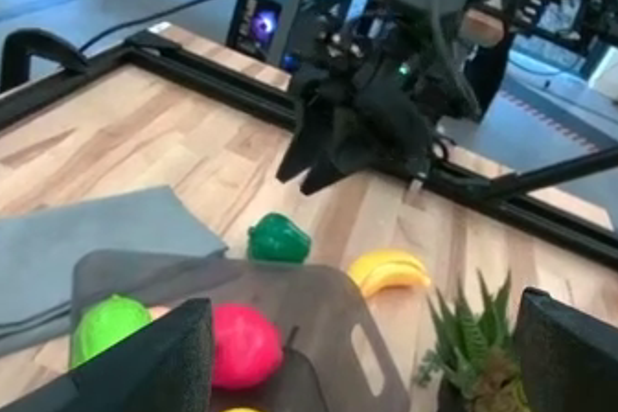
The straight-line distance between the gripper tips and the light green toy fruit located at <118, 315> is 27 cm.
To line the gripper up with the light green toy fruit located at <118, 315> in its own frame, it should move 12 cm to the left and 12 cm down.
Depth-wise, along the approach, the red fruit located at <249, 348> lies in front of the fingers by 25 cm.
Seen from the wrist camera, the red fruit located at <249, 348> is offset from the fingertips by 5 cm to the left.
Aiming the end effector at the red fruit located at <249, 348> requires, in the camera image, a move down.
